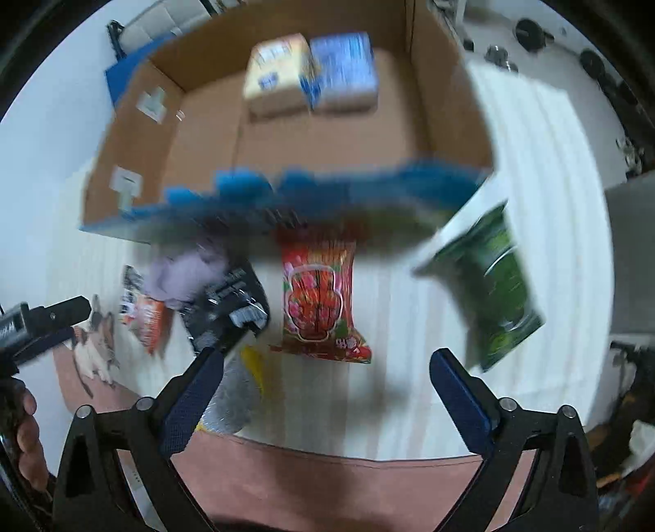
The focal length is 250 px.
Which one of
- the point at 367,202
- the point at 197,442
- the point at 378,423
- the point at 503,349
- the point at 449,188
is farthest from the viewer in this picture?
the point at 197,442

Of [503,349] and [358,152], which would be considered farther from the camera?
[358,152]

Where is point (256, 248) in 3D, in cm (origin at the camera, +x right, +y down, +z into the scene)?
(-6.5, -2.7, 23.1)

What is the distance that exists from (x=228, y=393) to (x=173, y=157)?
0.915 ft

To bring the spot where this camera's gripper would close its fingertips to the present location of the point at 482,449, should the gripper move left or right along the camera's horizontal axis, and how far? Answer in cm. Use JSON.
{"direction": "right", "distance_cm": 4.8}

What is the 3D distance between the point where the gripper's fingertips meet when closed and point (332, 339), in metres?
0.06

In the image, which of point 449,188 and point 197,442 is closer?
point 449,188

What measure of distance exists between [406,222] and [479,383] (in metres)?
0.13

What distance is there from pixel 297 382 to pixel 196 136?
29.9 cm

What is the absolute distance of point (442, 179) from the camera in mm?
99

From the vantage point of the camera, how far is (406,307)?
0.666 feet

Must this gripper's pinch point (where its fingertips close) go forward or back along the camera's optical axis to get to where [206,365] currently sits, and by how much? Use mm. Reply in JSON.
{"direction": "back", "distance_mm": 41}

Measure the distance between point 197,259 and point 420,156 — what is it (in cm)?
21.2

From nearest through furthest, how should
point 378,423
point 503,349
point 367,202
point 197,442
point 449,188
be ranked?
point 449,188 < point 367,202 < point 503,349 < point 378,423 < point 197,442

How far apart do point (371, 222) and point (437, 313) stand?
0.312 ft

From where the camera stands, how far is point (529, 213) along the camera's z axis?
0.18 m

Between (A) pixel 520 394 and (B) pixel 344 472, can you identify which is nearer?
(A) pixel 520 394

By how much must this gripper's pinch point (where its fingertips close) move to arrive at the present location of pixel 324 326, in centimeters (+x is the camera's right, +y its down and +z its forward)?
(-0.2, 0.0, 5.7)

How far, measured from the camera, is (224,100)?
9.41 inches

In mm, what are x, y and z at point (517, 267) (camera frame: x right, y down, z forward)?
(141, -7, 147)

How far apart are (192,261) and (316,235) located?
11.1 centimetres

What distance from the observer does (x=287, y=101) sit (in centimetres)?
21.0

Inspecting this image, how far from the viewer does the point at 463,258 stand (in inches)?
6.96

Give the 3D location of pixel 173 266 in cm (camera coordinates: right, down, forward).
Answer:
(-14.0, -1.1, 20.3)

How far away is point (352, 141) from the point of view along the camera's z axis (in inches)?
8.18

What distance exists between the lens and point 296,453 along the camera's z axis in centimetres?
21.8

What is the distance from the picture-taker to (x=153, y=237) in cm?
22.3
